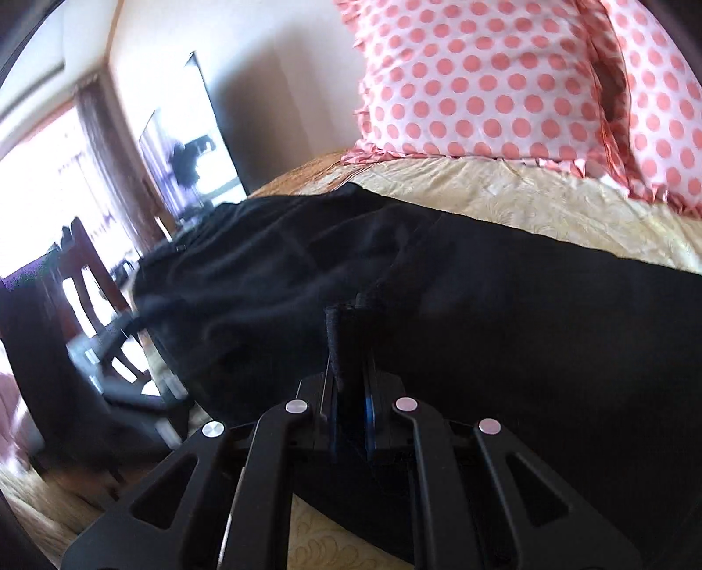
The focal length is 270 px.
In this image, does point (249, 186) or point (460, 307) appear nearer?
point (460, 307)

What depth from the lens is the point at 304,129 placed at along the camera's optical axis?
68.5cm

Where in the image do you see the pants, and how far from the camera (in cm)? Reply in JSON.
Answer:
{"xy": [505, 316], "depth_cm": 13.0}

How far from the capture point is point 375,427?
0.071 m

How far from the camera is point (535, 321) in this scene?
0.120 metres

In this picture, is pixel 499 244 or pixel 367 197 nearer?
pixel 499 244

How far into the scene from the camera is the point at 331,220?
253 millimetres

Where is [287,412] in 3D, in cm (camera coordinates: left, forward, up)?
(1.9, 7.5, -3.9)

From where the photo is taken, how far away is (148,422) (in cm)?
8.8

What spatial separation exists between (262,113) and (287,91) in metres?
0.152

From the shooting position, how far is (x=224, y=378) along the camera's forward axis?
14.2 centimetres

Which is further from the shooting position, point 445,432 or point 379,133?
point 379,133

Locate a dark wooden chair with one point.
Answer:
(79, 281)

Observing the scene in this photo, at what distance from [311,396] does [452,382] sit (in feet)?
0.220

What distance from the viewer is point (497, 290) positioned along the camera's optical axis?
0.143 metres

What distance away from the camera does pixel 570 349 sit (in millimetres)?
100

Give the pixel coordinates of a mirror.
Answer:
(189, 145)

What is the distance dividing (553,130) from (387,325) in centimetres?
34.9

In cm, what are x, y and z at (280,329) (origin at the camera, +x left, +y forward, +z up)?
(4.4, 16.4, -2.8)

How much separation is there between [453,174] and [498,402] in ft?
0.974
